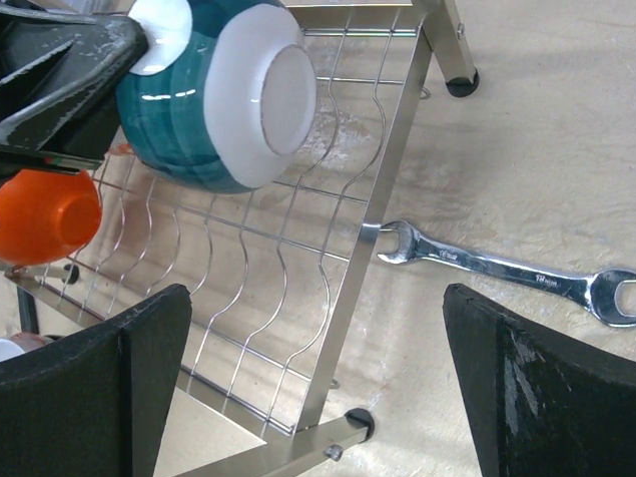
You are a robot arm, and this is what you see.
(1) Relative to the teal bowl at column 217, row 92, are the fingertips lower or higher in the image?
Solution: Lower.
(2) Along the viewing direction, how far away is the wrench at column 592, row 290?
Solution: ~0.26 m.
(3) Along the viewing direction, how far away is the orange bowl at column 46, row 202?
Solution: ~0.34 m.
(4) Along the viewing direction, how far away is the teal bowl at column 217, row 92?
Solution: ~0.19 m.
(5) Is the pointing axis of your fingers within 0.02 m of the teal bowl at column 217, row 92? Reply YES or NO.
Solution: NO.
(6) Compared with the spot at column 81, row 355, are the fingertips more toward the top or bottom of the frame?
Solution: Top.
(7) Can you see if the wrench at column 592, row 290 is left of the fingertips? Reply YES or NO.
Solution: NO.
